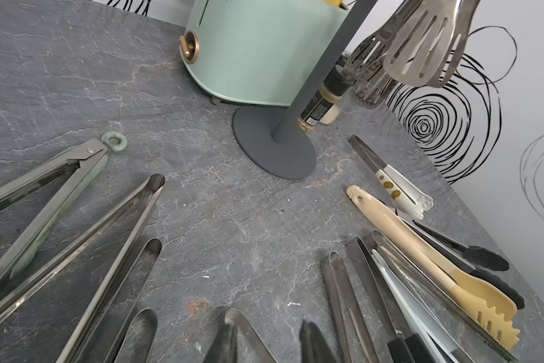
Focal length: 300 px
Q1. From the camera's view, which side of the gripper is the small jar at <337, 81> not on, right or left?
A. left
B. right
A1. A.

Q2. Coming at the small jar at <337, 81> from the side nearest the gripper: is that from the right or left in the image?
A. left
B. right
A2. A.

